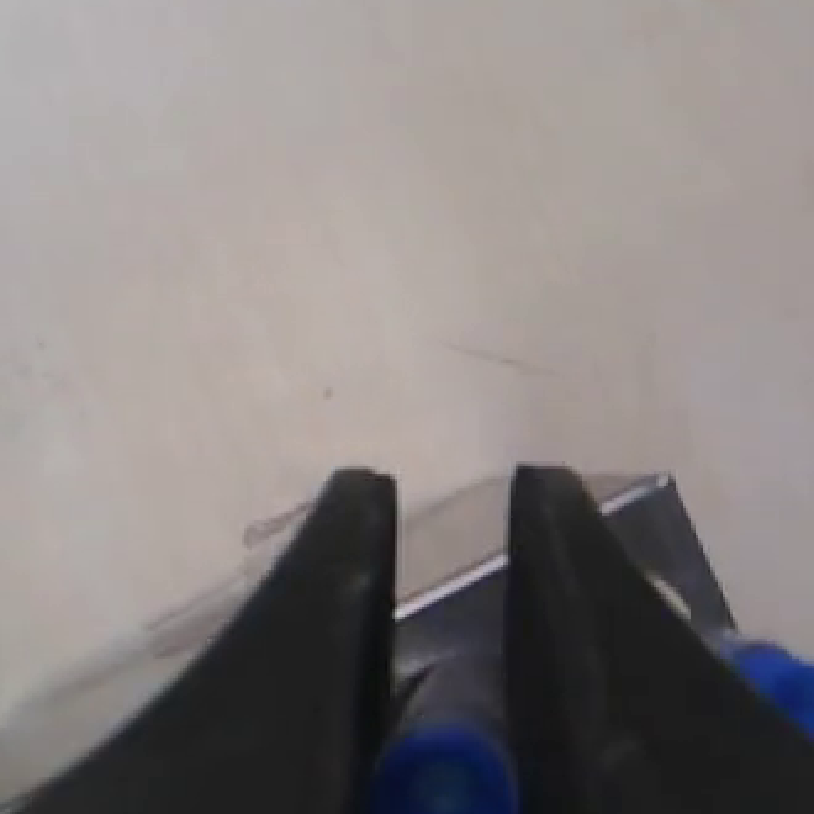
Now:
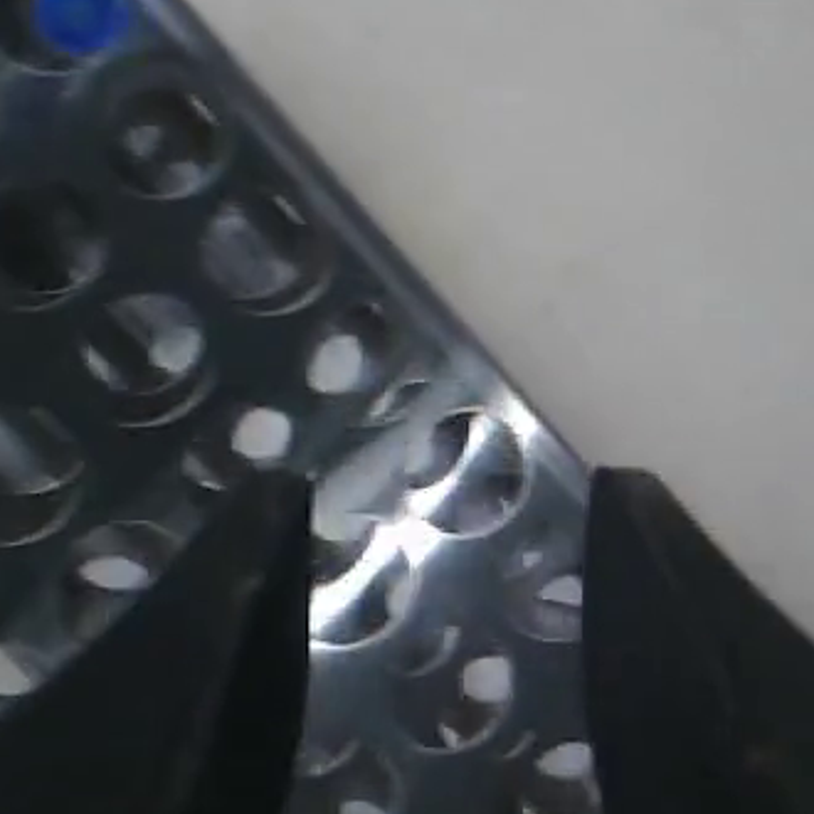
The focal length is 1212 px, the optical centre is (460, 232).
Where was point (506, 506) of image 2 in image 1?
out of view
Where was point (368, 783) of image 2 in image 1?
out of view
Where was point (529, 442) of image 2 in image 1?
out of view
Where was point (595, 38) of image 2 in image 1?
out of view
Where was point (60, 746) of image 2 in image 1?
on the gripper
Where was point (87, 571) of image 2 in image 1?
out of view
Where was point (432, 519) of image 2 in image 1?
out of view
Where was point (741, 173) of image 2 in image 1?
out of view
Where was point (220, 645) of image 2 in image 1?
on the gripper
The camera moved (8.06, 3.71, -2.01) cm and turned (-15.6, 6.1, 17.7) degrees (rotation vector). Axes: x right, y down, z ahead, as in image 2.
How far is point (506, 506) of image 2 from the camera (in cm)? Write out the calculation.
In image 1: out of view, so can't triangulate
Depth by eye ≈ 21.0 cm
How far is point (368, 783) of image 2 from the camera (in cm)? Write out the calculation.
In image 1: out of view, so can't triangulate
Depth by eye ≈ 20.7 cm
